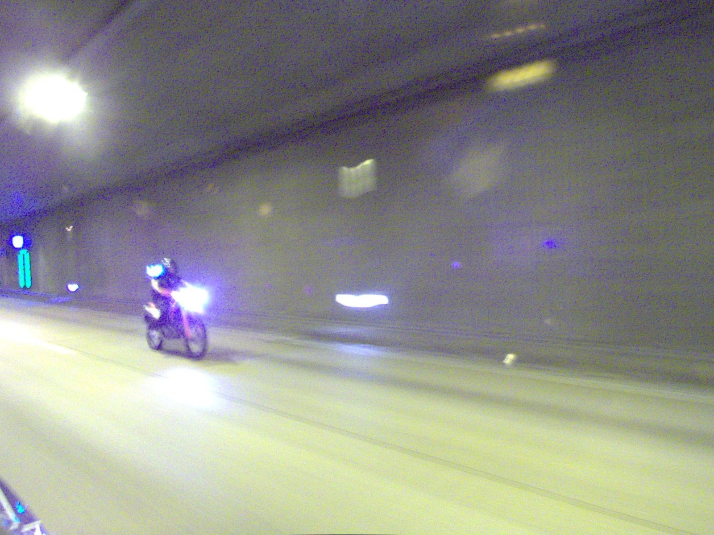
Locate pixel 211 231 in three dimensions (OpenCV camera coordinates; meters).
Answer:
(-4.74, -1.13, 14.34)

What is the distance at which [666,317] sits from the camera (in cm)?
671

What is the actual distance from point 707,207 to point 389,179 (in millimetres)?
5543

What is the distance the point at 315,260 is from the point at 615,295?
6.66 meters

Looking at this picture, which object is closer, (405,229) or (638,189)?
(638,189)

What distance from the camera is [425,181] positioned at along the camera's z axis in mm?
9187

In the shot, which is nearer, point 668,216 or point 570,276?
point 668,216

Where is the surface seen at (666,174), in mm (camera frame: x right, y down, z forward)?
(4538, -1320, 6616)

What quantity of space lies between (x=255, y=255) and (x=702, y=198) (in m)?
10.2

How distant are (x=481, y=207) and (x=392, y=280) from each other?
2474mm

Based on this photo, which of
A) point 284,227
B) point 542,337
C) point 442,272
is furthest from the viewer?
point 284,227

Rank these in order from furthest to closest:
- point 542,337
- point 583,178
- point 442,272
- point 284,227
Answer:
point 284,227 → point 442,272 → point 542,337 → point 583,178

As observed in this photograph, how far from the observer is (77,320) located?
610 inches

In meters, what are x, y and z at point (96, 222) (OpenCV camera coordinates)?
(-12.27, -2.05, 20.69)

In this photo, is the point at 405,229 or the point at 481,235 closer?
the point at 481,235

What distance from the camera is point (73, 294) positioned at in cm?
2321

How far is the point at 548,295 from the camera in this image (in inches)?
305

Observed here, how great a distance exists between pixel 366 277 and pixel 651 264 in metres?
5.48

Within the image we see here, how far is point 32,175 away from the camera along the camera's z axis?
53.9ft

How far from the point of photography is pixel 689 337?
651cm

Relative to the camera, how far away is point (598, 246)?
7186mm

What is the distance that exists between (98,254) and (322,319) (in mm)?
14697

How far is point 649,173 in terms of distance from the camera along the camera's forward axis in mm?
6758
